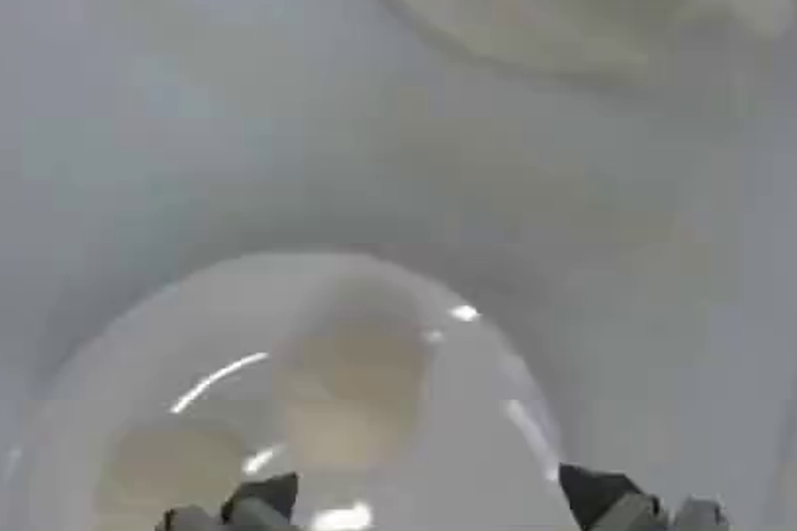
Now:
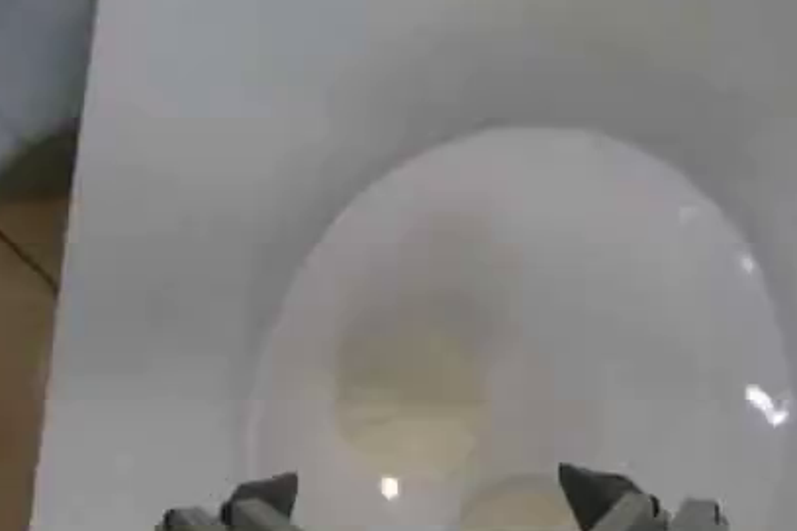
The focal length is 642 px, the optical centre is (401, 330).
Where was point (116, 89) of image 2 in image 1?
out of view
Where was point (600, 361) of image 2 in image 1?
[383, 478]
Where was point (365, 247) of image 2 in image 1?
[147, 347]
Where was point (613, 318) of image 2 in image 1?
[401, 437]
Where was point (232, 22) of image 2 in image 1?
[45, 109]
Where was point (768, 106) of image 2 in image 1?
[579, 252]
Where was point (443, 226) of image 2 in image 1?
[234, 333]
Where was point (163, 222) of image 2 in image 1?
out of view
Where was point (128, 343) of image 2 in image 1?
out of view
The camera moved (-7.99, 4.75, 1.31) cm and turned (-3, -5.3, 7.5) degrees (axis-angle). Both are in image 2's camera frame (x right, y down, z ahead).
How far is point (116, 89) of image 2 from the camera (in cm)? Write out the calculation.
In image 1: out of view, so can't triangulate
Estimated depth ≈ 30.8 cm
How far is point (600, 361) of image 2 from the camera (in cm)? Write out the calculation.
In image 1: (383, 478)
Lens distortion: small
Without the rotation = (383, 478) rotated by (3, 5.3, -7.5) degrees = (459, 441)
Parallax in x = 459 − 600 = -141 px
Pixels from centre = 459 − 401 = 58 px
Depth = (focal length × move right − pixels from centre × move ahead) / parallax = (642 × (-7.99) − 58 × 1.31) / (-141) = (-5129.58 − 75.98) / (-141) = -5205.56 / (-141) = 36.9 cm
